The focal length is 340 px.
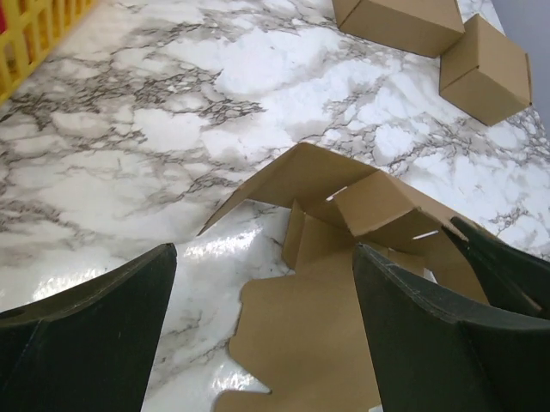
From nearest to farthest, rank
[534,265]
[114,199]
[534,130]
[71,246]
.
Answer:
[534,265] → [71,246] → [114,199] → [534,130]

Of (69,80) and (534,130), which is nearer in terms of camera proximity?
(69,80)

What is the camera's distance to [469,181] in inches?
18.10

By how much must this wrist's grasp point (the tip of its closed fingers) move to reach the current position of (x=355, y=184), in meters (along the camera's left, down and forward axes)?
(-0.065, -0.038, 0.104)

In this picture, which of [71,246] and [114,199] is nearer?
[71,246]

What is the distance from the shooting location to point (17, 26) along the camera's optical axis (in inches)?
7.86

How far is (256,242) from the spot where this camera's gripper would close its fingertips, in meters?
0.154

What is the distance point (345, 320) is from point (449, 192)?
0.234 meters

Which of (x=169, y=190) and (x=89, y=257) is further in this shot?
(x=169, y=190)

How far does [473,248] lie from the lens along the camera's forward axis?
21.5cm

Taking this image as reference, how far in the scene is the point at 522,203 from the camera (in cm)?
50.3

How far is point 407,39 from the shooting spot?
45.3 cm

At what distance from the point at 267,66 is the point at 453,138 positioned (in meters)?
0.286

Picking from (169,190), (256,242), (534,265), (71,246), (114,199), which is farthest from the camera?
(256,242)

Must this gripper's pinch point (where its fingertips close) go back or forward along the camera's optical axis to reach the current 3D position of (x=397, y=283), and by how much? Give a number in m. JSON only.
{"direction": "back", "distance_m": 0.052}

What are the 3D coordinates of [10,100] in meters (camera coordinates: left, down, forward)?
(0.198, -0.081, 0.247)

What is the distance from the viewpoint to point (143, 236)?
0.862 feet

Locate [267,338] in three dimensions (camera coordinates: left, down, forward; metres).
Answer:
(0.008, 0.109, 0.284)

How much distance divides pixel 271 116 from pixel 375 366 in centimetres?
27.6

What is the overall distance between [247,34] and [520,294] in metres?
0.338

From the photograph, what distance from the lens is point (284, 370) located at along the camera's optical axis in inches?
11.11

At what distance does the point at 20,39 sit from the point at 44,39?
0.116 feet

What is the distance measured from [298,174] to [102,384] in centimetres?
19.6

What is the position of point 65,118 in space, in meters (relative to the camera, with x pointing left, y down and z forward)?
(0.165, -0.071, 0.260)

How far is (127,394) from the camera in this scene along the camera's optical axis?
0.103 meters

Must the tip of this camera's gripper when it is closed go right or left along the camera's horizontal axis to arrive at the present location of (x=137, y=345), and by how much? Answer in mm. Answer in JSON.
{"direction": "left", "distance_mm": 40}

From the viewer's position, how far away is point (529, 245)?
1.585 feet
